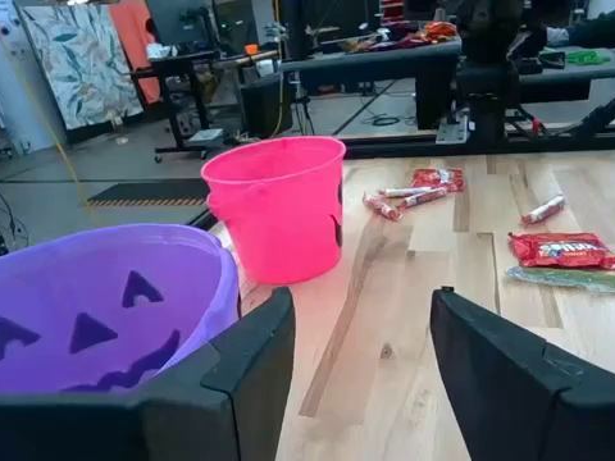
Operator: Sideways and up-down adjustment to point the claw at the purple bucket located at x=73, y=315, in mm?
Robot: 166 mm to the left, 78 mm down.
Operator: What distance along the pointing axis separates the jaws from the red candy packet located at x=569, y=250, in mm?
Robot: 266 mm.
Operator: 100 mm forward along the gripper axis — would that still leave it short of the pink bucket located at x=301, y=200? (yes/no)
Robot: Yes.
Operator: How far to the side of the end effector does the pale stick candy located at x=592, y=281 lie, in mm?
Robot: 218 mm to the right.
Operator: What lateral offset separates the pink bucket located at x=301, y=200 from the gripper's fingertips, in mm?
Robot: 33 mm to the left.
